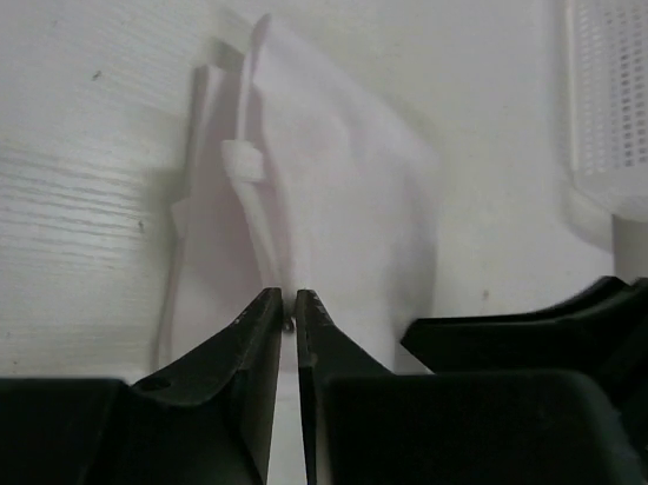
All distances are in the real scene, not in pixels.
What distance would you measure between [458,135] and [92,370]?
32.2 cm

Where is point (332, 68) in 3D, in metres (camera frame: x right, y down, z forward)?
(0.005, -0.101, 0.267)

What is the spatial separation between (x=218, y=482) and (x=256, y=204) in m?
0.15

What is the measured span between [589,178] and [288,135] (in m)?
0.46

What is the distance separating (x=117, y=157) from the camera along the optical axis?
18.7 centimetres

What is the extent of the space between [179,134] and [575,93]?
1.789 feet

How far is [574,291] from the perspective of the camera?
0.55m

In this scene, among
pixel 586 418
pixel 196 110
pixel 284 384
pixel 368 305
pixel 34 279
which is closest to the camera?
pixel 586 418

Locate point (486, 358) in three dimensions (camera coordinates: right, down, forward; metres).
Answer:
(0.083, 0.059, 0.237)

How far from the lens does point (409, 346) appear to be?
258 millimetres

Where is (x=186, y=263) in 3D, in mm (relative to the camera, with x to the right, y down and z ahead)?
(-60, 9, 198)

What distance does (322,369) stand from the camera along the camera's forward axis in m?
0.08

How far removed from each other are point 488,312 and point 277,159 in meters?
0.26

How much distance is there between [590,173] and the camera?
552mm

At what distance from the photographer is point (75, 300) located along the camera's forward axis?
172 millimetres

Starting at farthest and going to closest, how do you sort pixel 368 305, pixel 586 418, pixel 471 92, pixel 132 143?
pixel 471 92 > pixel 368 305 > pixel 132 143 > pixel 586 418

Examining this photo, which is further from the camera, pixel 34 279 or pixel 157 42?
pixel 157 42

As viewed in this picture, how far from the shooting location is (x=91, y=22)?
0.602 ft

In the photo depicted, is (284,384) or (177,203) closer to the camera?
(177,203)

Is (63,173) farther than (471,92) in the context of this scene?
No

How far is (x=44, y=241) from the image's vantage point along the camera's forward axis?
0.17 meters

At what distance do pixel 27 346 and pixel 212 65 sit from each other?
14.9 centimetres

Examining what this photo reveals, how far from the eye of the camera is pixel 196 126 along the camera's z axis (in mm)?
213
